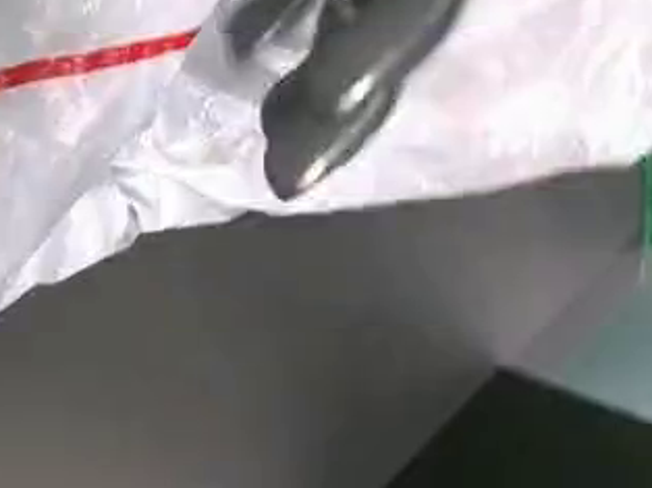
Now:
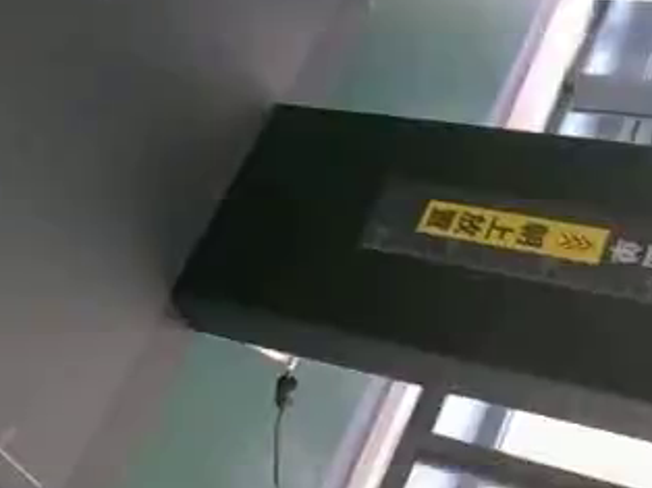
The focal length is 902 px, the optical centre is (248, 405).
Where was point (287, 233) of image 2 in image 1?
out of view
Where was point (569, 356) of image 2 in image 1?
out of view
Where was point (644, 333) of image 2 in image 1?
out of view
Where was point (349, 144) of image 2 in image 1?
[580, 439]
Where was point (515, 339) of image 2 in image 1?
out of view
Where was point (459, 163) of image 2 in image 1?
out of view
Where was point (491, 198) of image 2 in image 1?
out of view
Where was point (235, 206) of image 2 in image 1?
[421, 476]
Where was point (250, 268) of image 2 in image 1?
out of view
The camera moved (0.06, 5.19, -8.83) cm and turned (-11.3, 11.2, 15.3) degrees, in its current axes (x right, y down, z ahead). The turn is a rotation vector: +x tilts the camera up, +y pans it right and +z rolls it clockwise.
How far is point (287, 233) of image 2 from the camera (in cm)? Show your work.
Match in image 1: out of view, so can't triangulate
Depth ≈ 48.8 cm
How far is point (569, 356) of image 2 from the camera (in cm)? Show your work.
Match in image 1: out of view, so can't triangulate
Depth ≈ 40.9 cm
